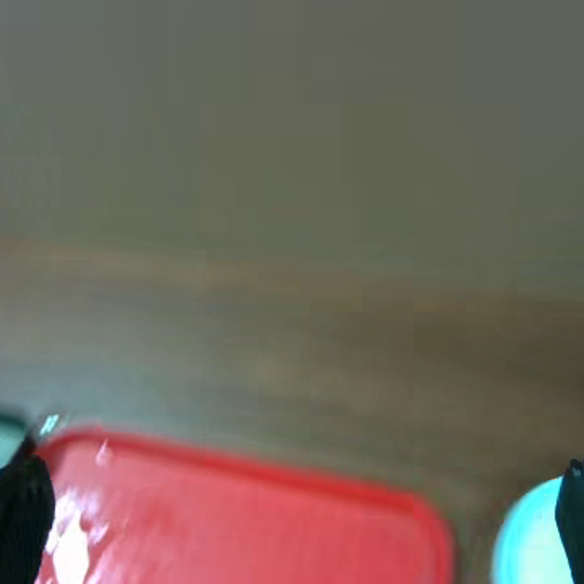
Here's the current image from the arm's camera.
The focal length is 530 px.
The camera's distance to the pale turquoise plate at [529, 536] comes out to 42.7cm.
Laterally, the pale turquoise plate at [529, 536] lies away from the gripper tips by 18.2cm to the right.
